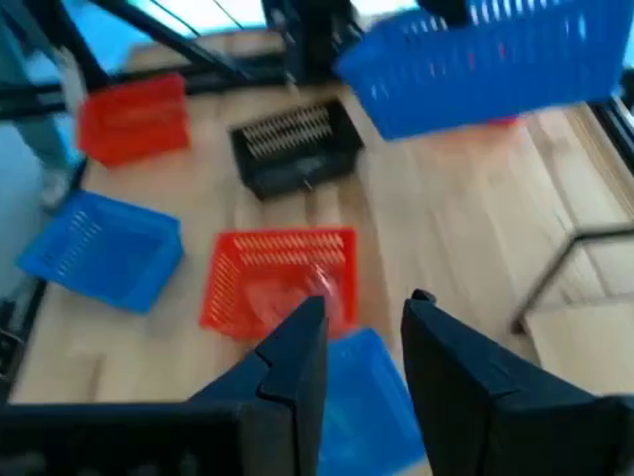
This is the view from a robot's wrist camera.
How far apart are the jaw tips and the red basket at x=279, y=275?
389 mm
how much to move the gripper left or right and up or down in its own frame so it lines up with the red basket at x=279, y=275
left 65 mm; down 155 mm
